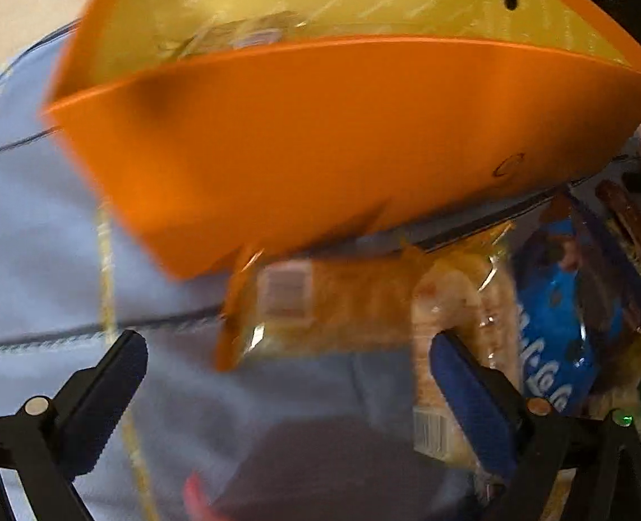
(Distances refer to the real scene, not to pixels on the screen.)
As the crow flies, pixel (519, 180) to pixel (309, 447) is 162mm.
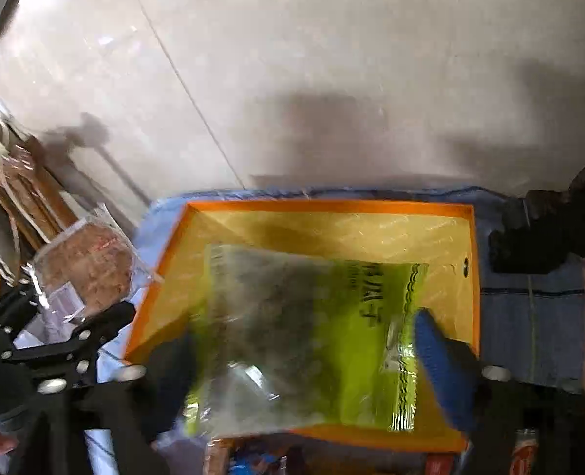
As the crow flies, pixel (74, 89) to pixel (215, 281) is 530mm.
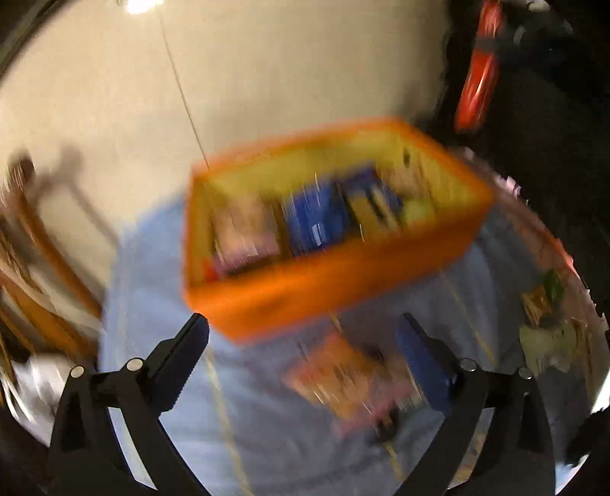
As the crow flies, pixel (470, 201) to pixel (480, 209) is 39mm.
